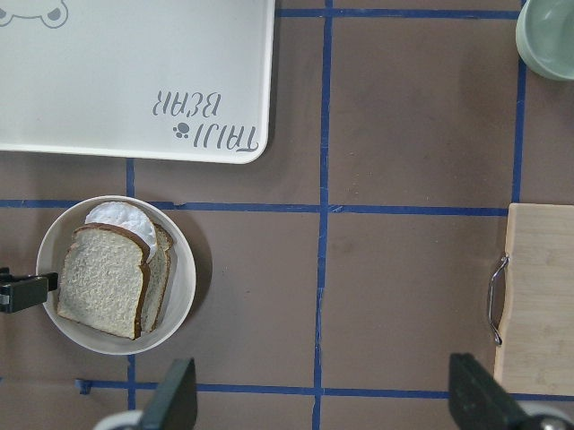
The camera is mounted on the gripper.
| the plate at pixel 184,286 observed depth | 0.519 m. |
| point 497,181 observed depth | 0.508 m. |
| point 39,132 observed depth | 0.517 m. |
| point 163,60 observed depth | 0.507 m. |
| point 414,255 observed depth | 0.518 m. |
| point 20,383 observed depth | 0.546 m. |
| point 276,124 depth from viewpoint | 0.510 m. |
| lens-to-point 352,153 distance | 0.510 m. |
